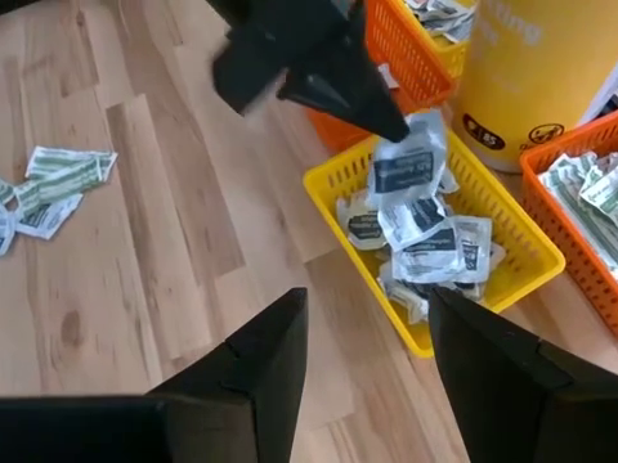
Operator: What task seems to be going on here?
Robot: Small packets seem to be getting sorted into baskets.
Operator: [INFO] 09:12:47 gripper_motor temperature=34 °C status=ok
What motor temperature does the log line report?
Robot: The log line reports a motor temperature of 34 °C.
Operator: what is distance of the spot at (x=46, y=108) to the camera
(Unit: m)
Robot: It's 0.462m away.
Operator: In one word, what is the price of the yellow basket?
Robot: Unknown
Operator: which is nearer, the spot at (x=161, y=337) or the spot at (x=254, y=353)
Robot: The spot at (x=254, y=353) sits closer.
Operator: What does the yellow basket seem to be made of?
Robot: It seems to be made of plastic.
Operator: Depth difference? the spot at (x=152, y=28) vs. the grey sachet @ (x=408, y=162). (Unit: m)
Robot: by 0.247m
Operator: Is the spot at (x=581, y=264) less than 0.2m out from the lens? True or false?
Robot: false
